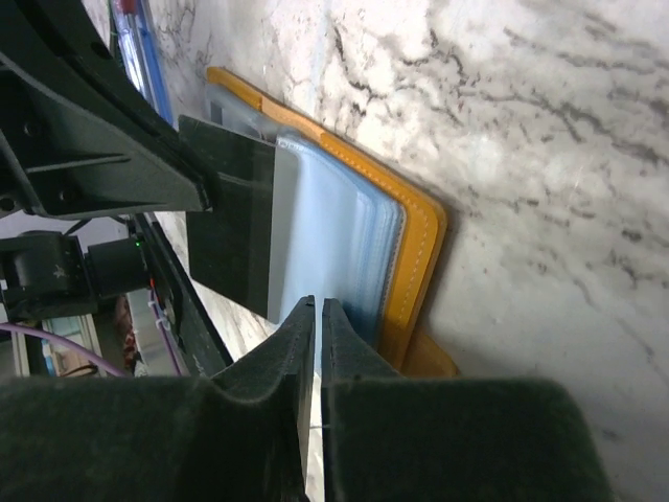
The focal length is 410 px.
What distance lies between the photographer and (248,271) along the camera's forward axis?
184 mm

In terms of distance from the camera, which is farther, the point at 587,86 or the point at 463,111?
the point at 463,111

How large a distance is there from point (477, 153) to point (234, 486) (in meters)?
0.083

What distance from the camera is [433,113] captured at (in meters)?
0.103

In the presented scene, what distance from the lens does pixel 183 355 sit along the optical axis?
1.556 feet

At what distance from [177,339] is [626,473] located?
1.541ft

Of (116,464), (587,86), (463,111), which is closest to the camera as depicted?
(116,464)

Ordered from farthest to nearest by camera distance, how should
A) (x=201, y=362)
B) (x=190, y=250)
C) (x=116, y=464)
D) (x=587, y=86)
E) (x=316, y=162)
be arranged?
(x=201, y=362)
(x=190, y=250)
(x=316, y=162)
(x=587, y=86)
(x=116, y=464)

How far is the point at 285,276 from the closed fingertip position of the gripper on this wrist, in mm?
30

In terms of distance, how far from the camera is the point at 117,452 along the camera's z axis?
0.030m

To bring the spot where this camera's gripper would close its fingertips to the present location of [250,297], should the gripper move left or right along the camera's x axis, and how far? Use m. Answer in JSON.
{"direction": "left", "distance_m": 0.035}

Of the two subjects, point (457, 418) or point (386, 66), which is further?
point (386, 66)

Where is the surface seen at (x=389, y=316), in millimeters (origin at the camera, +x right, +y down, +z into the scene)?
(16, 19, 126)

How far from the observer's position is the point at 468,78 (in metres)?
0.092

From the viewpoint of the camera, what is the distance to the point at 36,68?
0.151 meters

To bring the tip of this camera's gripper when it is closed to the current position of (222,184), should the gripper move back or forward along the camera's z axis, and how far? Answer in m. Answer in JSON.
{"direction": "forward", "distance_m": 0.021}

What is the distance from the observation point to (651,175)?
0.223 feet

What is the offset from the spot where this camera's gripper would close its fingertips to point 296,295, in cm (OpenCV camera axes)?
(-1.1, -0.2, 2.1)

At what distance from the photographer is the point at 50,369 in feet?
7.345

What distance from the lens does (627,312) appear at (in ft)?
0.250

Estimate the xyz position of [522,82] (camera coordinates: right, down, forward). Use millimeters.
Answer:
(37, -35, 82)

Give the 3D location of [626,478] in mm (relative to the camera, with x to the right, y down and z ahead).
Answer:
(60, 46, 84)

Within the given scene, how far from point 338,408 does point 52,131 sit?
195mm

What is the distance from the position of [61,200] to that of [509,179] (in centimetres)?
18.7

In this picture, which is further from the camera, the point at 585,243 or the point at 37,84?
the point at 37,84

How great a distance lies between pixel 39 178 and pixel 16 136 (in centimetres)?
1.8
